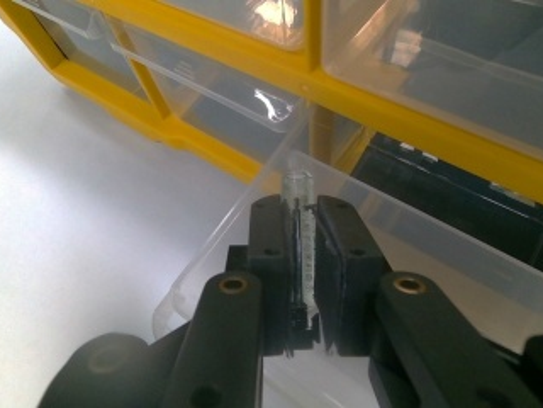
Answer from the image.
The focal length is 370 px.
am i right that point (358, 374) is further from camera than point (511, 162)
[1] No
[2] Yes
Answer:
[2]
Give the depth of point (253, 311) relative to the camera.
[1] 11 centimetres
[2] 4 centimetres
[3] 20 centimetres
[4] 6 centimetres
Answer:
[4]
Checking: how far is point (51, 359) from my camera right now?
[1] 21 centimetres
[2] 38 centimetres
Answer:
[1]
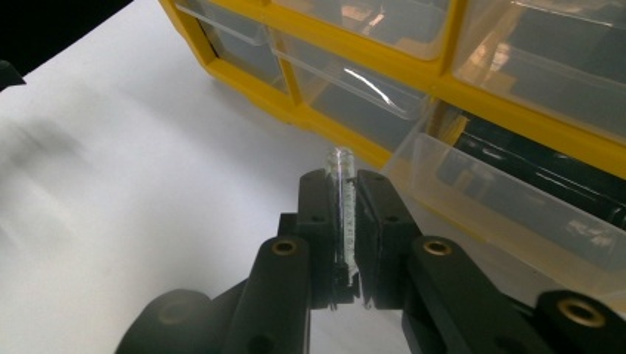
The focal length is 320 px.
am i right that point (223, 16) is further from camera than point (366, 18)
[1] Yes
[2] No
Answer:
[1]
Give the depth of point (310, 117) relative to the camera.
[1] 56 centimetres
[2] 14 centimetres
[3] 28 centimetres
Answer:
[3]
Checking: how far is point (192, 196) from my camera right now?
[1] 15 centimetres
[2] 29 centimetres
[3] 8 centimetres
[4] 54 centimetres
Answer:
[2]
